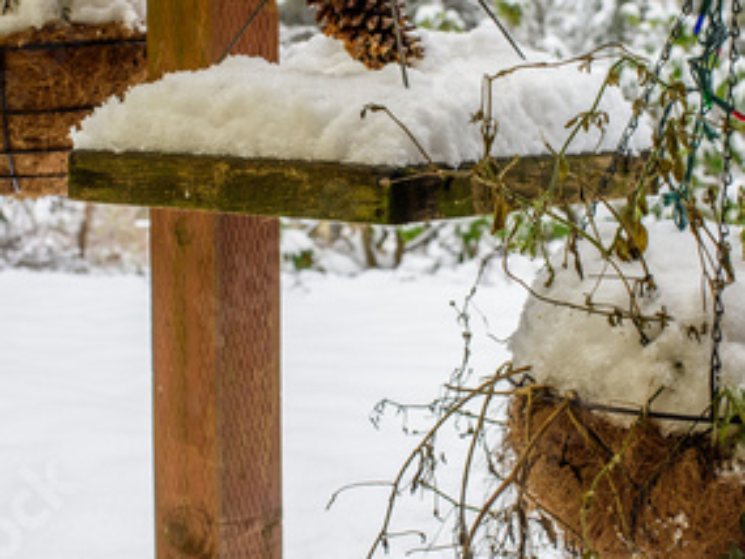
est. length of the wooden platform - 413 mm
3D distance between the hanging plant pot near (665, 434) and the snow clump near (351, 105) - 323 mm
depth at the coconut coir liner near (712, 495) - 1014 mm
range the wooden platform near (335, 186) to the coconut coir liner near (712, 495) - 334 mm
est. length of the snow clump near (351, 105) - 411 mm
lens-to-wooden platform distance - 1054 mm
